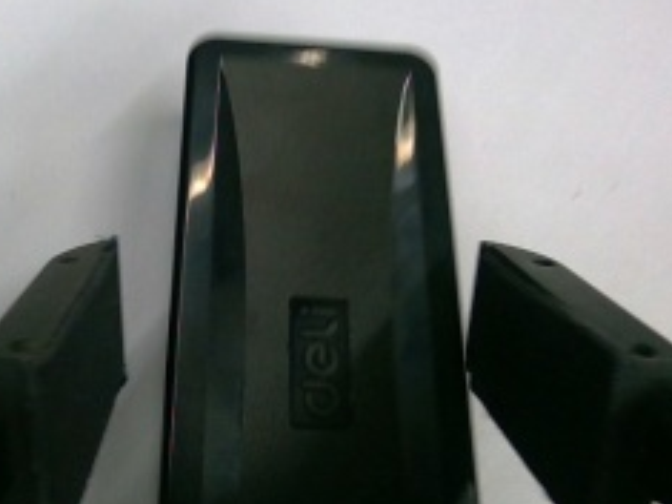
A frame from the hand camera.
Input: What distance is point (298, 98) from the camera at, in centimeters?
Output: Depth: 8.9cm.
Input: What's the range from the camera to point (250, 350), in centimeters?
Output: 7.9cm from the camera.
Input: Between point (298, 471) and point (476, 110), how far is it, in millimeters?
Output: roughly 116mm
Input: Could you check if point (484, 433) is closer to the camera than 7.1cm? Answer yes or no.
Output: No.
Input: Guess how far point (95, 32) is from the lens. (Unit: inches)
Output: About 5.8in from the camera.
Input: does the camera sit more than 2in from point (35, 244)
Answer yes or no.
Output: Yes.
